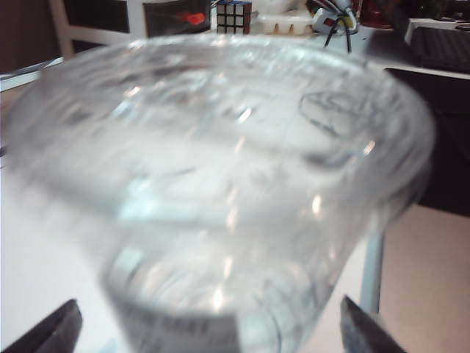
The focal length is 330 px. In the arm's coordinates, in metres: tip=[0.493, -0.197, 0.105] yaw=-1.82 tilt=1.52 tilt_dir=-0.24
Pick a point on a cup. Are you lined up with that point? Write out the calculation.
Cup: pixel (221, 191)
Where the gripper would land if lowered straight down: below the picture
Error right in the picture ≈ -0.010 m
Error up in the picture ≈ 0.148 m
Picture right, in the arm's axes = (cos(yaw), sin(yaw)) = (cos(-1.82), sin(-1.82)) = (-0.247, -0.969)
Picture up, in the arm's axes = (-sin(yaw), cos(yaw)) = (0.969, -0.247)
Move = error right × picture right + error up × picture up = -0.010 × (-0.247, -0.969) + 0.148 × (0.969, -0.247) = (0.146, -0.027) m
New position = tip + move = (0.493, -0.197) + (0.146, -0.027) = (0.639, -0.224) m
Length of the move = √(0.146² + (-0.027)²) = 0.148 m
Lined up (within 0.02 m)? 0.148 ≥ 0.02, so no
